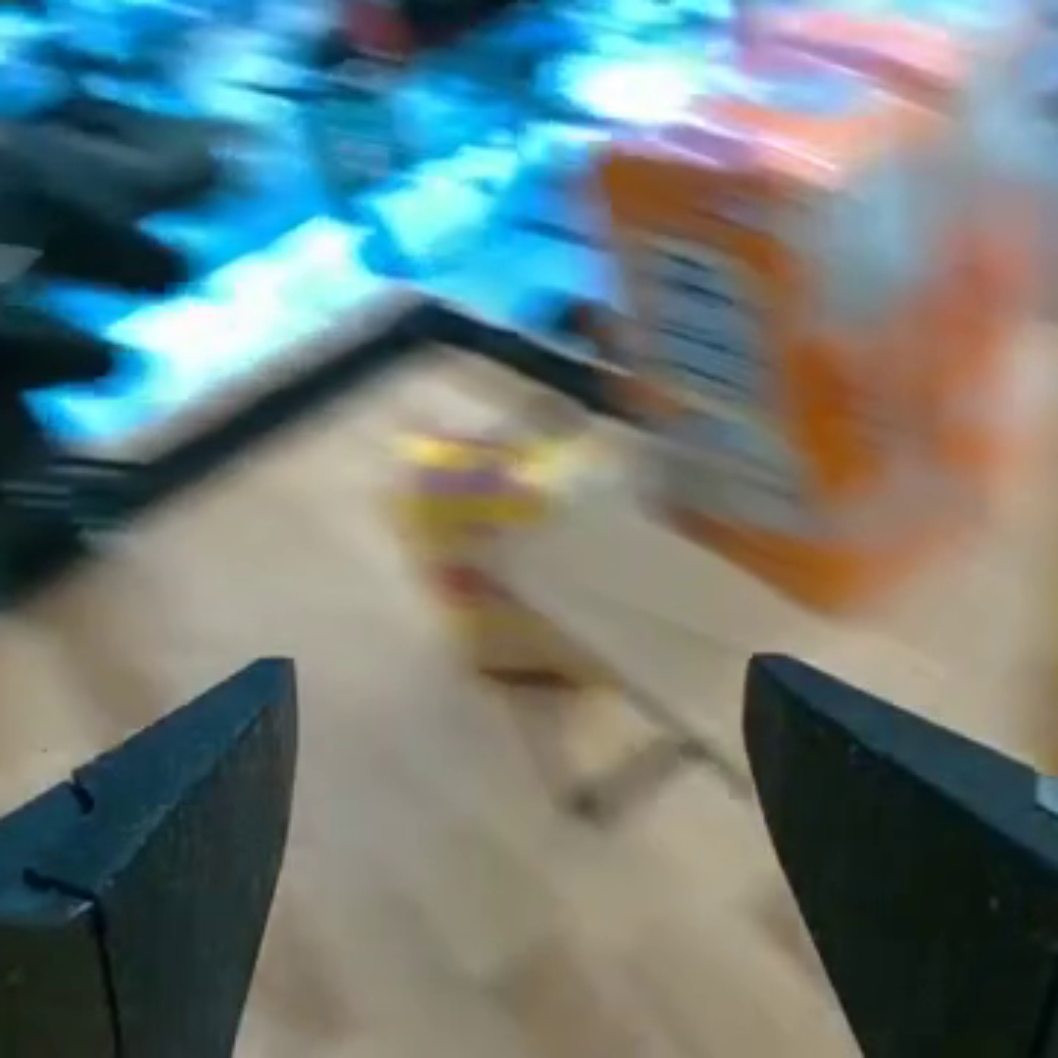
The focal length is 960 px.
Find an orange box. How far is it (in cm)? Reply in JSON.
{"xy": [786, 201], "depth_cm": 18.3}
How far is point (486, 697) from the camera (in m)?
0.465
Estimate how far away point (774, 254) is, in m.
0.191
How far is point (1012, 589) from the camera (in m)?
0.235
